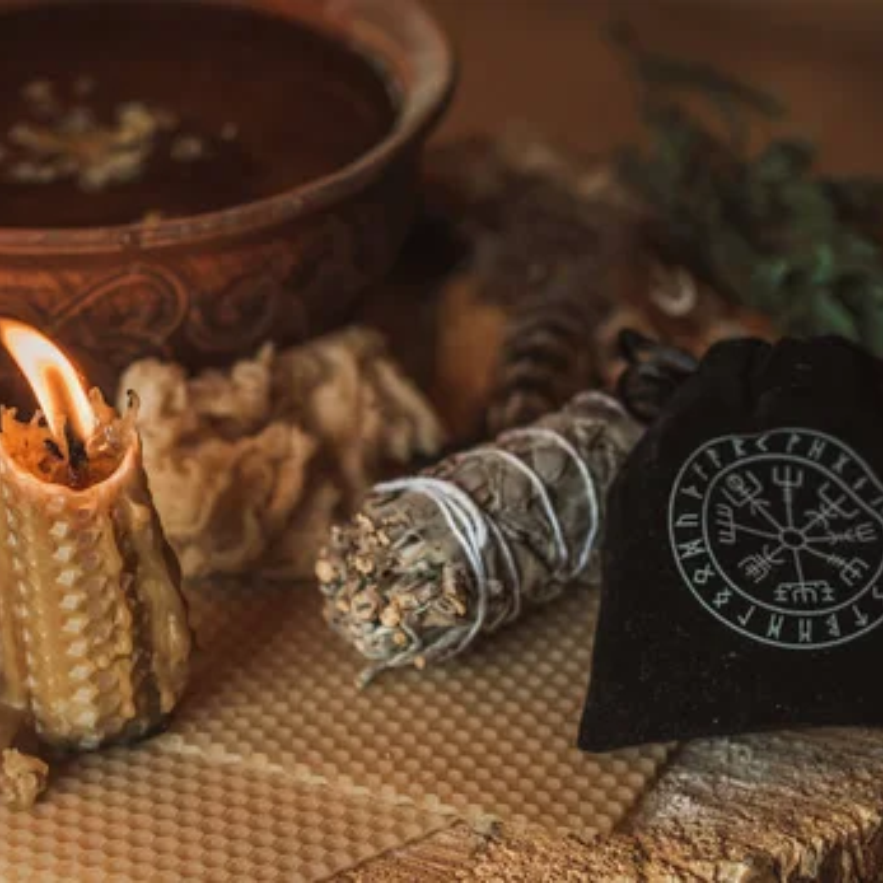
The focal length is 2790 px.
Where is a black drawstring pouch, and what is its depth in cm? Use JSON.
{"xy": [790, 553], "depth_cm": 64.5}
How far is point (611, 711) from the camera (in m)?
0.639
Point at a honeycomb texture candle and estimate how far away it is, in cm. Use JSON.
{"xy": [85, 581], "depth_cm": 62.5}
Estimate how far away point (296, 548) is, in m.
0.714
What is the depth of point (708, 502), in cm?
64.9
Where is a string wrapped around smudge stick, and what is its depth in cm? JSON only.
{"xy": [474, 538], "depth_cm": 65.4}
